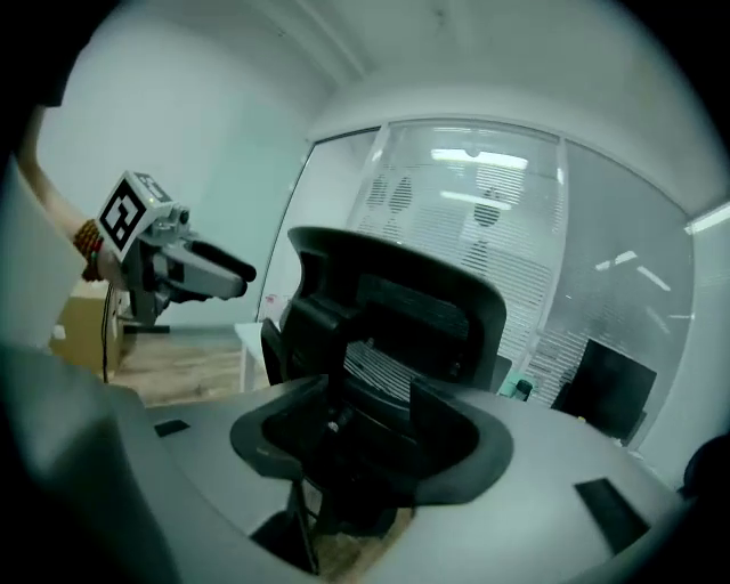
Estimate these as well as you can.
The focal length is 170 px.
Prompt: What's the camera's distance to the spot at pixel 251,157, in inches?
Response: It's 49.5 in away.

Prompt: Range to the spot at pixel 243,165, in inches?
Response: Its depth is about 49.0 in.

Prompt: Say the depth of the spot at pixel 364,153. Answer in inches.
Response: I'd estimate 48.4 in.

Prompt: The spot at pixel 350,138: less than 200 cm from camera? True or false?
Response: true

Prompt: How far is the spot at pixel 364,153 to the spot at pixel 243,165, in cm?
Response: They're about 118.2 cm apart.

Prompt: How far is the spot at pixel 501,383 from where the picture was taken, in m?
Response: That's 0.623 m.

